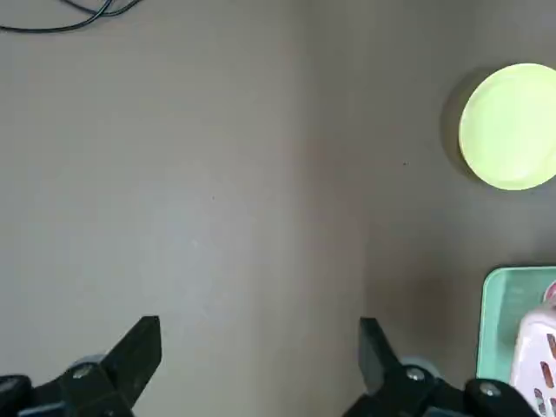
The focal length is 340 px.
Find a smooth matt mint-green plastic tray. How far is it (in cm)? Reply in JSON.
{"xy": [512, 290], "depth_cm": 55.6}
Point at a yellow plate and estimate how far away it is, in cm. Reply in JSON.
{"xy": [508, 116], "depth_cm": 51.3}
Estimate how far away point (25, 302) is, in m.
0.54
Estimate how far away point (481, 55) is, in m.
0.50
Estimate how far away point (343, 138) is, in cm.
51.8
